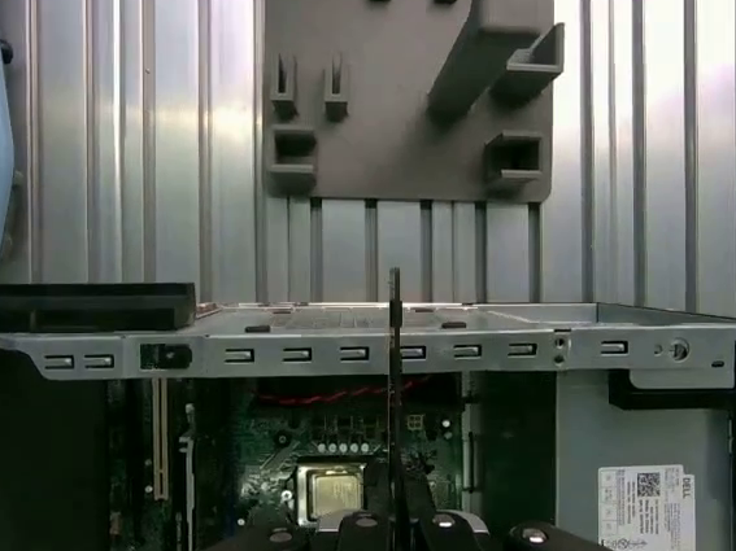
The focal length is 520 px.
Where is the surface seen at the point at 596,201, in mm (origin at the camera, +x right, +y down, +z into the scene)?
(167, -54, 377)

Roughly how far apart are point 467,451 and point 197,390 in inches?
7.55

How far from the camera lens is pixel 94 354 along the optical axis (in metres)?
0.194

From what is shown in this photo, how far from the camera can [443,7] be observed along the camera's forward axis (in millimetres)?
364

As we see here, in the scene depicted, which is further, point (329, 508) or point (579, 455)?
point (329, 508)

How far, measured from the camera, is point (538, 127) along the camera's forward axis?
0.370m

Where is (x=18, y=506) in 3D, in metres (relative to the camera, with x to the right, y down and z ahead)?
(-0.179, 0.118, 0.257)

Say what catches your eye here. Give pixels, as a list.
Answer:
- ram (395, 376)

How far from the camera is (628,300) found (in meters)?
0.378

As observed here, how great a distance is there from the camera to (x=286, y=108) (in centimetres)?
35.0

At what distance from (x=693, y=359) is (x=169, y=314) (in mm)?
216

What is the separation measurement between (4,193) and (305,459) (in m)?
0.261

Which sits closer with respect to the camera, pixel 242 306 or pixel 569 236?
pixel 242 306

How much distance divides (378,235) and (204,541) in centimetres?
22.2

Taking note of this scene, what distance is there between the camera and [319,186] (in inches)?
14.30

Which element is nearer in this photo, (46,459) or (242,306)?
(46,459)

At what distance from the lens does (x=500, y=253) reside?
0.375m

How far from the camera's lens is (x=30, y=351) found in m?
0.192
